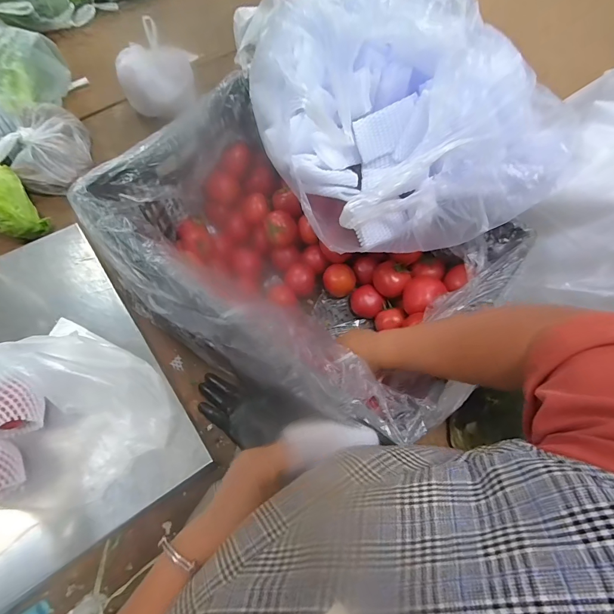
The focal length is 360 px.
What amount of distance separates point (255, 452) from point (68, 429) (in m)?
0.333

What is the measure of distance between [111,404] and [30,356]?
0.107m

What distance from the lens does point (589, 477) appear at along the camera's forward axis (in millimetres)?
186

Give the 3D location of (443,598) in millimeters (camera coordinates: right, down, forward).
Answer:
(70, 150, 177)

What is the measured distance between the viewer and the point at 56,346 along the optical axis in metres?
0.438

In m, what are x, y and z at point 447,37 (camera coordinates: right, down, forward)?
(0.180, -0.343, 0.478)

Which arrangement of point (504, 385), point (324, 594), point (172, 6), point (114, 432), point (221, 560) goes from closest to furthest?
point (324, 594) < point (221, 560) < point (504, 385) < point (114, 432) < point (172, 6)

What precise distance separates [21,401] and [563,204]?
2.720 feet

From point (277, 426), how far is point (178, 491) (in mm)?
186

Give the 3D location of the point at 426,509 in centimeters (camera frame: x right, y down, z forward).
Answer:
(7.7, 13.1, 22.4)

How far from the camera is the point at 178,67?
90.8 cm

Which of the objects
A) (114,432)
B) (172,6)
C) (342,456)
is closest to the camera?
(342,456)

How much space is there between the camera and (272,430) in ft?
1.989

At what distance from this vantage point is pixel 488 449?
0.249 m

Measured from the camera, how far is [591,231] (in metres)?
0.581

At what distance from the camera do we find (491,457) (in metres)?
0.234

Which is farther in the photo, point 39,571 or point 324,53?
point 324,53

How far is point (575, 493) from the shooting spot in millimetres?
182

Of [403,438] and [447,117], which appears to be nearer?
[403,438]

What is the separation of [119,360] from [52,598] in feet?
1.169

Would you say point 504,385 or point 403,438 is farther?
point 403,438

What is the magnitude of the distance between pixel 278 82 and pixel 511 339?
468mm

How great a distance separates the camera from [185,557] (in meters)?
0.284
